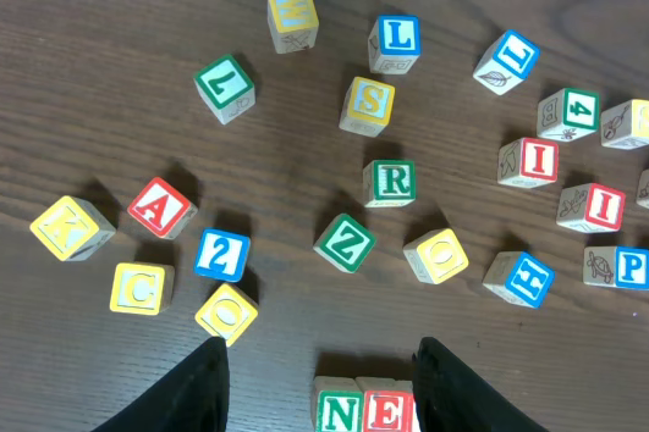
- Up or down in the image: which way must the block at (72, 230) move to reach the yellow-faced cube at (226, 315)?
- Down
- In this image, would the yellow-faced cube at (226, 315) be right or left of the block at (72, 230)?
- Right
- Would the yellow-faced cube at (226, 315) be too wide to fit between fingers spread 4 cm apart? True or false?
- False
